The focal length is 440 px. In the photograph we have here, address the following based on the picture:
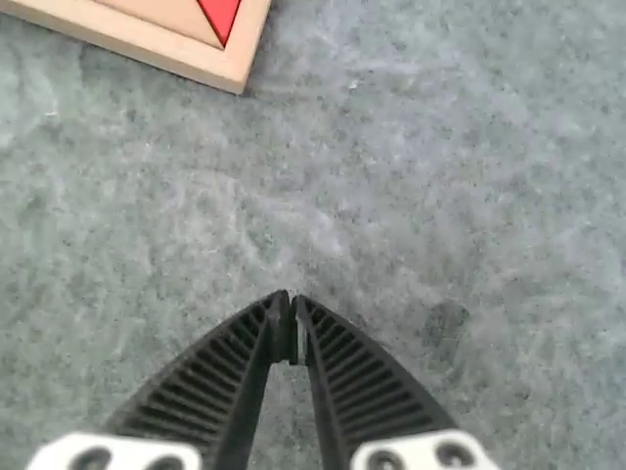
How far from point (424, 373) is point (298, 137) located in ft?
0.322

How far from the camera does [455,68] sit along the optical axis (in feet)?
0.628

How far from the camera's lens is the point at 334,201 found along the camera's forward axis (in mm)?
164

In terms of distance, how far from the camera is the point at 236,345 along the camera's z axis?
103mm

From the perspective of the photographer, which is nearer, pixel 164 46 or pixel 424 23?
pixel 164 46

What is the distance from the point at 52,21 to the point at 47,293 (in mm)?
87

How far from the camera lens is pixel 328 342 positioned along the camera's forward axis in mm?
108

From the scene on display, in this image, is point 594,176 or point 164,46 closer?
point 164,46

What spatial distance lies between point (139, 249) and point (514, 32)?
0.189 metres

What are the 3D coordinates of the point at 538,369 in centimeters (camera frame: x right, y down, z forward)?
(8.4, 5.3, 17.4)

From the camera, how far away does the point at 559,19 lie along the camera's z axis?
0.218 meters

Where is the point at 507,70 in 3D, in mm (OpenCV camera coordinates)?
(82, -74, 200)

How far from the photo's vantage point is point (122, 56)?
15.3cm

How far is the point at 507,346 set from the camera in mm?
172

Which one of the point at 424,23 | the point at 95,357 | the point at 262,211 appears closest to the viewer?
the point at 95,357

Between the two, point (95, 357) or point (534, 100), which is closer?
point (95, 357)

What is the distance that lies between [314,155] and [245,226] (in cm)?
3.8

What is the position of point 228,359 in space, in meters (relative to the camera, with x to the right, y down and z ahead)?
(-0.022, 0.028, 0.099)

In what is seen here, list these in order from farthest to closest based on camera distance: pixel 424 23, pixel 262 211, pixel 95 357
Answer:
pixel 424 23 → pixel 262 211 → pixel 95 357

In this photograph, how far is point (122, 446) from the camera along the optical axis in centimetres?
7.1

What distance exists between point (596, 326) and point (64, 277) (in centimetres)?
20.1

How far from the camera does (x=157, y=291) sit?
0.141 metres

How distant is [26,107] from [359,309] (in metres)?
0.128
